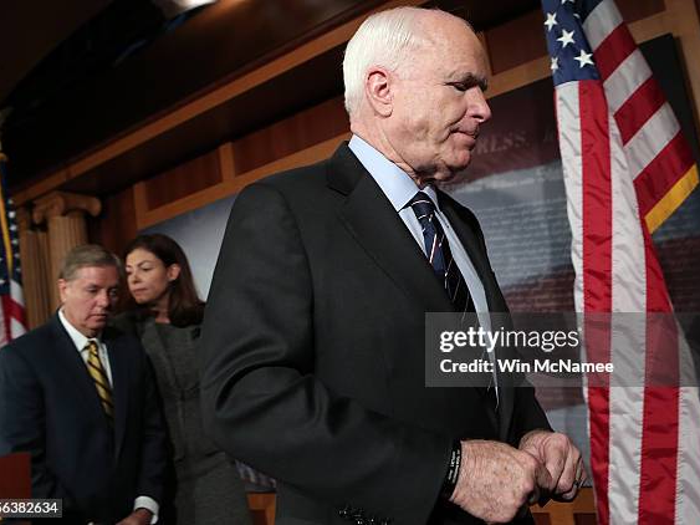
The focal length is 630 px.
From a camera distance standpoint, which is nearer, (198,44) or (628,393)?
(628,393)

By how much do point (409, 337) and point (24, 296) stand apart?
4534 millimetres

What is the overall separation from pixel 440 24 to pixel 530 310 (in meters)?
2.17

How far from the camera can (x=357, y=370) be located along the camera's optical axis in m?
1.02

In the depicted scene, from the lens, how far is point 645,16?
286 cm

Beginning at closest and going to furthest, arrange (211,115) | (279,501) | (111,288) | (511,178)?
(279,501)
(111,288)
(511,178)
(211,115)

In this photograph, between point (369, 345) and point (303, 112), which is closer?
point (369, 345)

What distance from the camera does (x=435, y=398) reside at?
103 cm

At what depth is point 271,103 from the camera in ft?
13.3

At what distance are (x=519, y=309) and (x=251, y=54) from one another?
2.14 m

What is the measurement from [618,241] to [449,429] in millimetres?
1477

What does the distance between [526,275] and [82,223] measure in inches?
151

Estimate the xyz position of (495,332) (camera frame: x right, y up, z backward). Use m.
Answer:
(0.27, -0.13, -1.18)

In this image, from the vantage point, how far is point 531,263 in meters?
3.10

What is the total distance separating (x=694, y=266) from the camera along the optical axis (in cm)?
265

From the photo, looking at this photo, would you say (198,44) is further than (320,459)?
Yes

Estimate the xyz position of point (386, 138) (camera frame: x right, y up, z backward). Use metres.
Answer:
(0.07, 0.24, -1.22)

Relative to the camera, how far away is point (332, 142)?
388 centimetres

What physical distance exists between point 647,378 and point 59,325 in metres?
2.26

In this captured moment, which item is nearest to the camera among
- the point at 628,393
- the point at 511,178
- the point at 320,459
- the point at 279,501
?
the point at 320,459

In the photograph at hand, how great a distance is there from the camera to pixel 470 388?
1.08 meters

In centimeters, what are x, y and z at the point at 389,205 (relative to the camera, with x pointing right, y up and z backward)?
(7, 10, -113)

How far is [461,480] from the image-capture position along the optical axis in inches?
35.0
